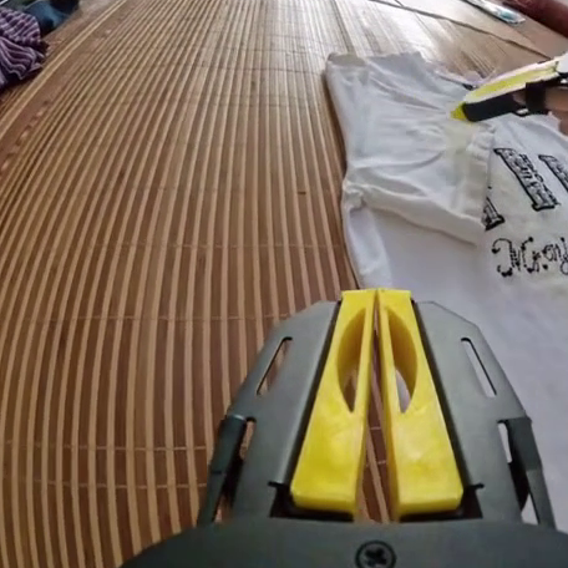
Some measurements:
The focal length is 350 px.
Is the surface at 302,86 set back farther from the camera than the surface at 165,277? Return a boolean. True
Is the surface at 221,396 set back farther from the camera than the surface at 92,60? Return a boolean. False
Is the surface at 140,61 set back farther from the camera than the surface at 280,287? Return a boolean. True
Tell me how far into the scene the surface at 507,146 sits, measured from the camera. In cm, please. Just the number. 60.3
What distance is there between the surface at 140,61 and the surface at 302,86 in cm? Just the number. 36.6
